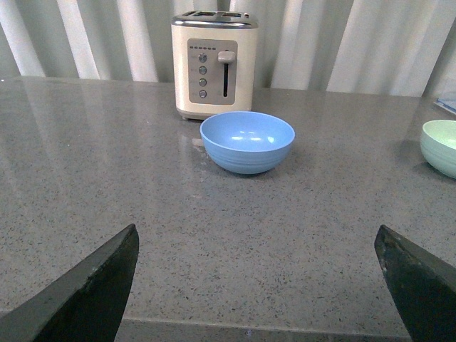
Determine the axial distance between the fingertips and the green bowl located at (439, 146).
283 millimeters

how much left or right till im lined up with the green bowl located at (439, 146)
right: 287 millimeters

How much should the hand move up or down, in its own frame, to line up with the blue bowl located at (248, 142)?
down: 116 millimeters

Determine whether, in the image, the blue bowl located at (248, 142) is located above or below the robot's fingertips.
above

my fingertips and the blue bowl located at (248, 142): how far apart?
372 millimeters

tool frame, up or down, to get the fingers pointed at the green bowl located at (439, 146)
down

